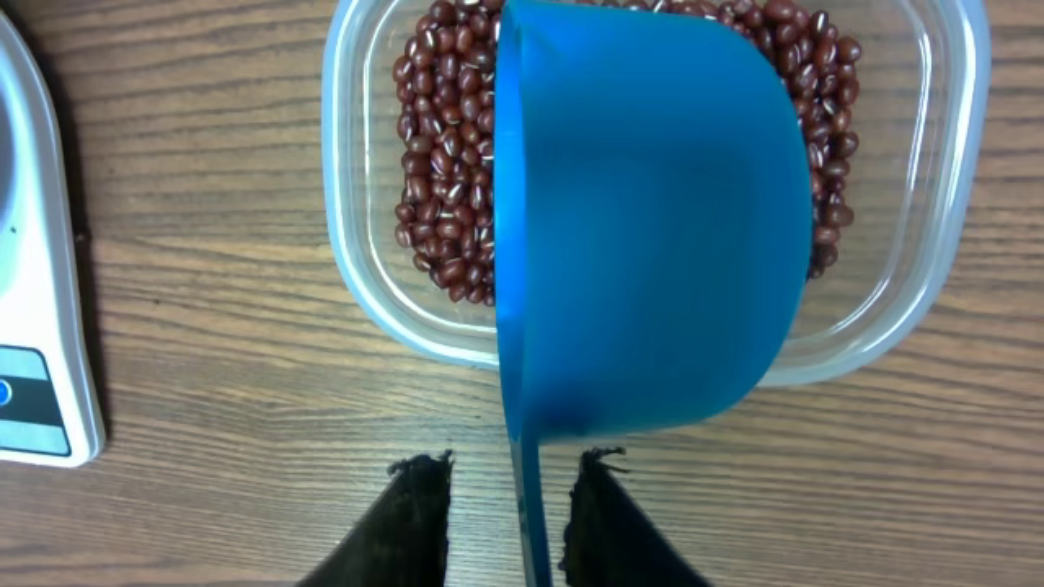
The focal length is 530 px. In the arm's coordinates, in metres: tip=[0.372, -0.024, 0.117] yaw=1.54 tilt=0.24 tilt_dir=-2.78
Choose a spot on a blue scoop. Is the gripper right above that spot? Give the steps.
Blue scoop: pixel (654, 201)
Spot straight below the gripper: (547, 313)
Gap right in the image ≈ 0.020 m
Gap up in the image ≈ 0.051 m
Image right, in the arm's axes = (cos(yaw), sin(yaw)) = (cos(1.54), sin(1.54)) = (0.031, 1.000)
Image up, in the arm's axes = (-sin(yaw), cos(yaw)) = (-1.000, 0.031)
Move = gap right · image right + gap up · image up = 0.020 · (0.031, 1.000) + 0.051 · (-1.000, 0.031) = (-0.050, 0.022) m
Target = tip + move = (0.372, -0.024) + (-0.050, 0.022) = (0.322, -0.002) m
Distance to move = √((-0.050)² + 0.022²) = 0.055 m
Lined up (within 0.02 m)? 0.055 ≥ 0.02, so no
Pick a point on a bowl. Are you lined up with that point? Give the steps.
Bowl: pixel (919, 113)
Spot straight below the gripper: (547, 313)
Gap right in the image ≈ 0.131 m
Gap up in the image ≈ 0.077 m
Image right, in the arm's axes = (cos(yaw), sin(yaw)) = (cos(1.54), sin(1.54)) = (0.031, 1.000)
Image up, in the arm's axes = (-sin(yaw), cos(yaw)) = (-1.000, 0.031)
Move = gap right · image right + gap up · image up = 0.131 · (0.031, 1.000) + 0.077 · (-1.000, 0.031) = (-0.073, 0.133) m
Target = tip + move = (0.372, -0.024) + (-0.073, 0.133) = (0.299, 0.109) m
Distance to move = √((-0.073)² + 0.133²) = 0.152 m
Lined up (within 0.02 m)? 0.152 ≥ 0.02, so no
